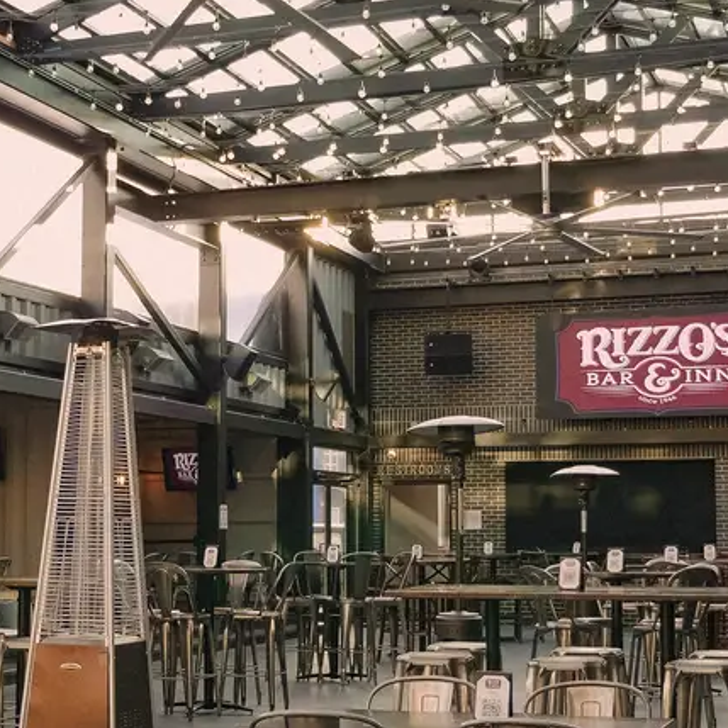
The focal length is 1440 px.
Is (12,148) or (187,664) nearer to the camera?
(187,664)

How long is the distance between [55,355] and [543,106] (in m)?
6.43

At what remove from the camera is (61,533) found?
5.37m

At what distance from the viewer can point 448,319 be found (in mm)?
18804

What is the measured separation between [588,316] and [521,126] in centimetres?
595

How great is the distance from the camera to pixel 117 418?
538cm

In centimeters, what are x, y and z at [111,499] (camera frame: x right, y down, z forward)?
(-91, 49, 516)

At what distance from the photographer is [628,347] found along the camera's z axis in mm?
17693

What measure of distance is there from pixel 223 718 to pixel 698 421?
950 cm

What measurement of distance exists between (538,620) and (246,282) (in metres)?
5.38

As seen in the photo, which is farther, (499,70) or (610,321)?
(610,321)

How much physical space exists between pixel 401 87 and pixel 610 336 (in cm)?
716

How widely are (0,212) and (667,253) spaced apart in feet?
28.9

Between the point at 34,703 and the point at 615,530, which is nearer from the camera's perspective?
the point at 34,703

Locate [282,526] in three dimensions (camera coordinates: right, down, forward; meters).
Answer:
(-0.95, 1.90, 16.74)

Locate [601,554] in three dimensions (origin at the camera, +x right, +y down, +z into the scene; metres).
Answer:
(2.61, 2.10, 16.05)

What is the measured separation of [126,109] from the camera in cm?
1279

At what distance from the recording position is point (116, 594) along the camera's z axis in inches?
207

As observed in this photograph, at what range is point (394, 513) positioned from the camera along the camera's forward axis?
18.9 metres

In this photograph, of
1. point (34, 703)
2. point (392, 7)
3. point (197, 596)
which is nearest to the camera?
point (34, 703)

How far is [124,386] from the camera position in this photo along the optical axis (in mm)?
5386

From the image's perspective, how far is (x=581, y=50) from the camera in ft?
47.8

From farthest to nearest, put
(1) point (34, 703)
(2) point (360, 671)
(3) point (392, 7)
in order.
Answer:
(2) point (360, 671) > (3) point (392, 7) > (1) point (34, 703)
